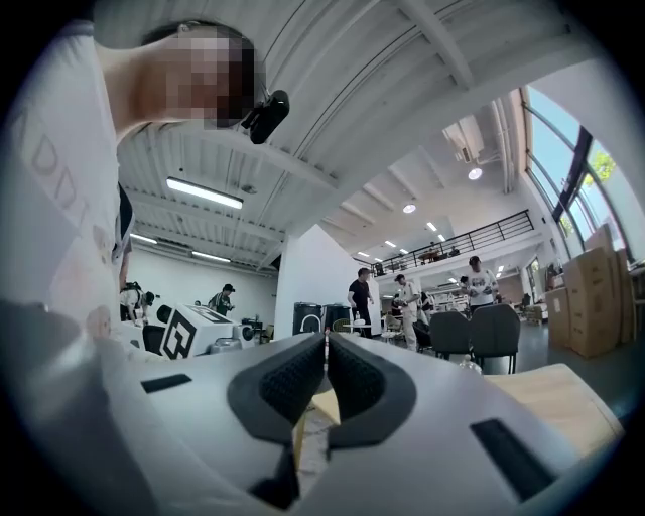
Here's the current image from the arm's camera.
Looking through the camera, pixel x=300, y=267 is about 3.48 m away.
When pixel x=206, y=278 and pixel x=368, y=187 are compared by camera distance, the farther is pixel x=368, y=187.
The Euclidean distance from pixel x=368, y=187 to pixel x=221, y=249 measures 6.06 m.
